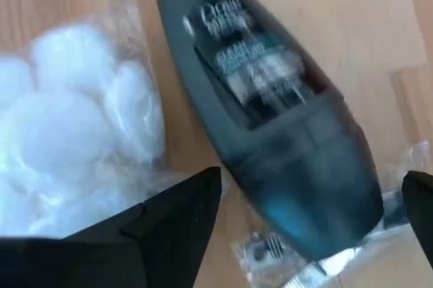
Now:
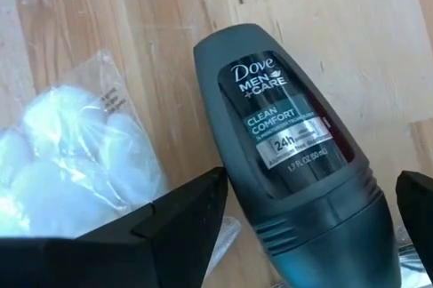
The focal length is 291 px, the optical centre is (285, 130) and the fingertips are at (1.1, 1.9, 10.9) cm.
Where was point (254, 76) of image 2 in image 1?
[221, 15]
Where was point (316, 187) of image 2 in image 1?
[287, 116]
